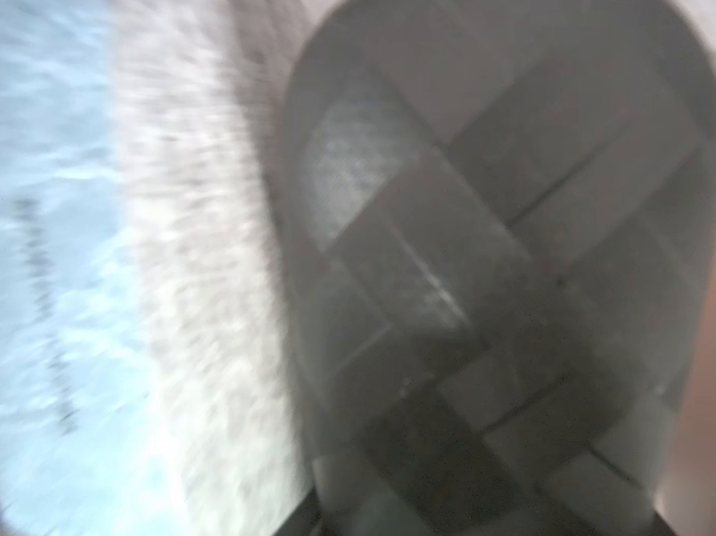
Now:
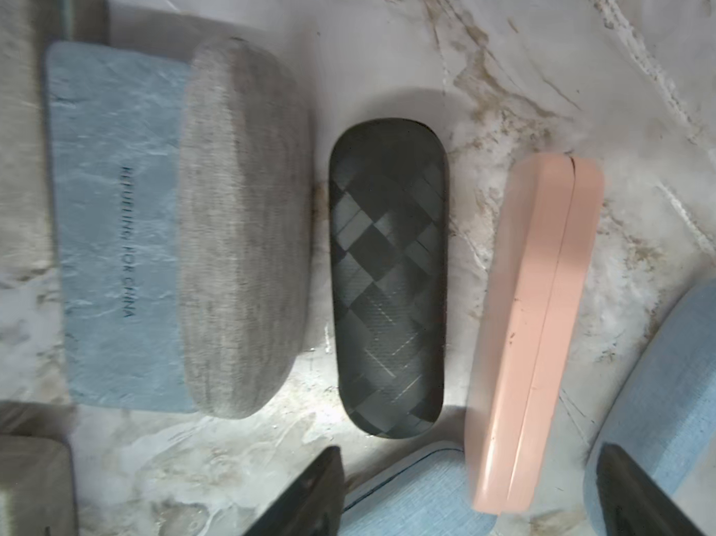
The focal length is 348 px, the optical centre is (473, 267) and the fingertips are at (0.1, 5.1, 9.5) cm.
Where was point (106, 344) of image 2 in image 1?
[43, 468]
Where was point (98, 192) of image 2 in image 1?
out of view
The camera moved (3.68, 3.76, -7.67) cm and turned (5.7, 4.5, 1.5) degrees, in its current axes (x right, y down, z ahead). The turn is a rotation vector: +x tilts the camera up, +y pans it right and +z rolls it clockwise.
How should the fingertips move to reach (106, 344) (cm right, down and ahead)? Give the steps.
In image 1: (43, 468)
Lens distortion: small
With the camera's turn undone = (43, 468) rotated by (-5.7, -4.5, -1.5) degrees = (-64, 559)
Disparity in y = 559 − 344 = 215 px
Pixels from centre = 559 − 267 = 292 px
Depth = (focal length × move down − pixels from centre × move ahead) ÷ disparity = (348 × 3.76 − 292 × (-7.67)) ÷ 215 = (1308.48 − (-2239.64)) ÷ 215 = 3548.12 ÷ 215 = 16.5 cm
Right of the camera ≈ -17.4 cm
Down from the camera ≈ 3.4 cm
From the fingertips = (right, down, depth) − fingertips = (-17.4, 3.4, 16.5) − (0.1, 5.1, 9.5) = (-17.5, -1.7, 7.0) cm
Between the fingers? no
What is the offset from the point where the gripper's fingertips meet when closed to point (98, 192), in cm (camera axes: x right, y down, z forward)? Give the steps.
In image 1: out of view, so can't triangulate
Depth by eye ≈ 15.6 cm
Right of the camera ≈ -16.9 cm
Down from the camera ≈ -3.2 cm
From the fingertips = (right, down, depth) − fingertips = (-16.9, -3.2, 15.6) − (0.1, 5.1, 9.5) = (-17.0, -8.3, 6.1) cm
Between the fingers? no
